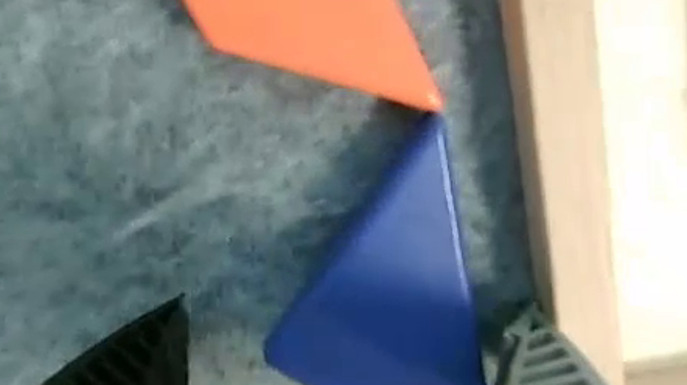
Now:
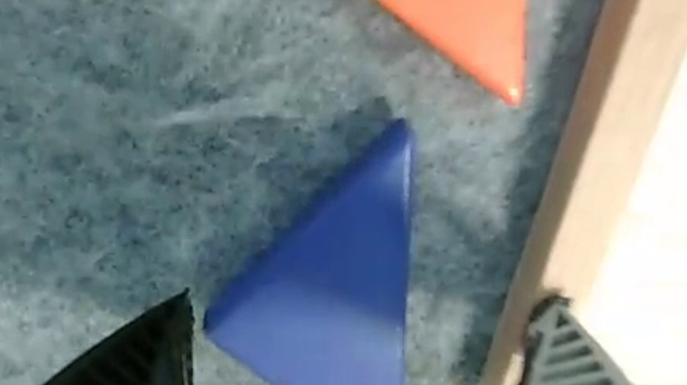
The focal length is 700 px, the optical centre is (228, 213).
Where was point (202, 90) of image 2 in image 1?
[151, 193]
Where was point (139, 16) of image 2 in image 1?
[73, 149]
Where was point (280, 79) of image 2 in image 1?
[217, 160]
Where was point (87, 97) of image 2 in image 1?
[57, 233]
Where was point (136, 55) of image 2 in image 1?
[83, 182]
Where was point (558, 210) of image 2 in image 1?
[536, 192]
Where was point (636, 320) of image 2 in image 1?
[682, 275]
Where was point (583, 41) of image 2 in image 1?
[492, 22]
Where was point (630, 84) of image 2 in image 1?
[546, 49]
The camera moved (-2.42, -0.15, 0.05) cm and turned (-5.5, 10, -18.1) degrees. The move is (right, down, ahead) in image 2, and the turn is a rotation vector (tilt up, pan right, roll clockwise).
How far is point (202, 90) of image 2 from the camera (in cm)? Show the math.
Same point in image 1: (151, 193)
Lens distortion: small
Corrected for the turn = (151, 193) rotated by (5.5, -10, 18.1) degrees = (46, 81)
Shift in x = 46 − 202 = -156 px
Pixels from centre = 46 − 228 = -182 px
Depth = (focal length × move right − pixels from centre × move ahead) / shift = (700 × (-2.42) − (-182) × 0.05) / (-156) = (-1694 − (-9.1)) / (-156) = -1684.9 / (-156) = 10.8 cm
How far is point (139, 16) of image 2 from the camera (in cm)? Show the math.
Same point in image 1: (73, 149)
Lens distortion: small
Corrected for the turn = (73, 149) rotated by (5.5, -10, 18.1) degrees = (-22, 7)
Shift in x = -22 − 139 = -161 px
Pixels from centre = -22 − 228 = -250 px
Depth = (focal length × move right − pixels from centre × move ahead) / shift = (700 × (-2.42) − (-250) × 0.05) / (-161) = (-1694 − (-12.5)) / (-161) = -1681.5 / (-161) = 10.4 cm
